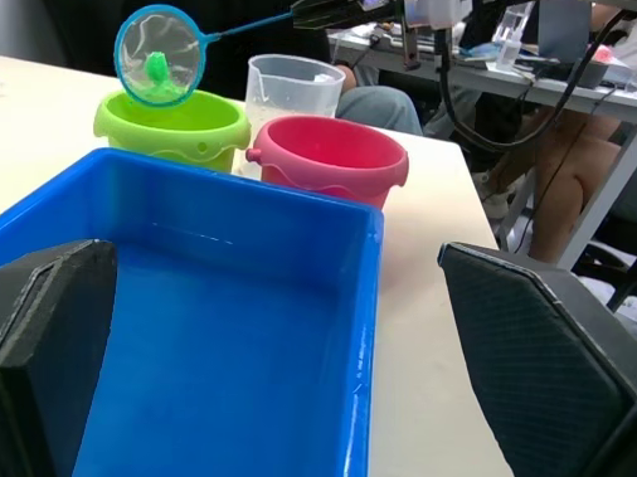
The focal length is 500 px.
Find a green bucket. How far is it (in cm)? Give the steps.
Location: (215, 131)
Endpoints: (100, 106), (249, 139)
Apparent size = sqrt((249 - 100)^2 + (139 - 106)^2) = 153 px
Actual size: about 10.8 cm
Depth = focal length * actual size / apparent size = 500 * 10.8 / 153 = 35.3 cm
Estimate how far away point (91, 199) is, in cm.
32.3
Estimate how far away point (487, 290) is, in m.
0.082
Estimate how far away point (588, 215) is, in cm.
131.1
